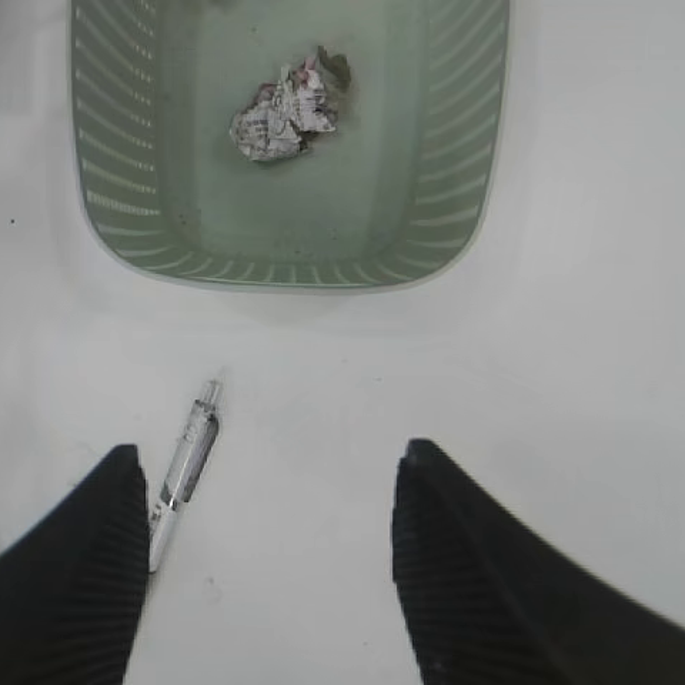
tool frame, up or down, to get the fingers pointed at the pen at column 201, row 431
Down.
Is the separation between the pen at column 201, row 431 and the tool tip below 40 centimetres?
Yes.
